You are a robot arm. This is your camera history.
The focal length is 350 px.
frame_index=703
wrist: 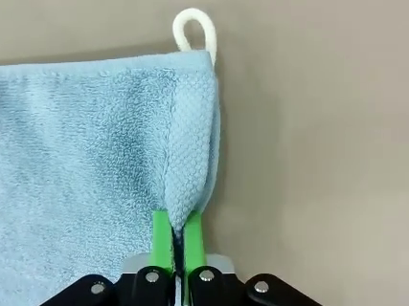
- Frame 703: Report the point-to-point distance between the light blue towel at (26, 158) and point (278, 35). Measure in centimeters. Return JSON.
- {"result_cm": 13.8}
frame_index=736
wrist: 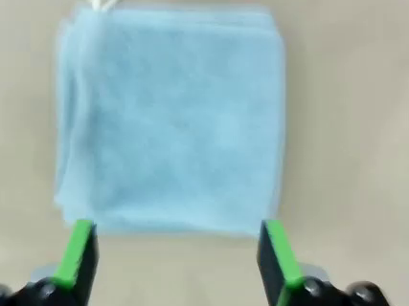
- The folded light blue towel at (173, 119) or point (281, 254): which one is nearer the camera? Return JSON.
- {"result": "point (281, 254)"}
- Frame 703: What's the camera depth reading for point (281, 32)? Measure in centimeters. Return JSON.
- {"result_cm": 16.0}
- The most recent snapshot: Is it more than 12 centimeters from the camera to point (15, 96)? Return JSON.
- {"result": true}
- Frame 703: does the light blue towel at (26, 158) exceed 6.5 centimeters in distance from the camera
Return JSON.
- {"result": true}
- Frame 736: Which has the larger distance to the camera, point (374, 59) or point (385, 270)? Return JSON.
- {"result": "point (385, 270)"}
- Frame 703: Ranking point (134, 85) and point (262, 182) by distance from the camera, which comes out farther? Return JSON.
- {"result": "point (262, 182)"}
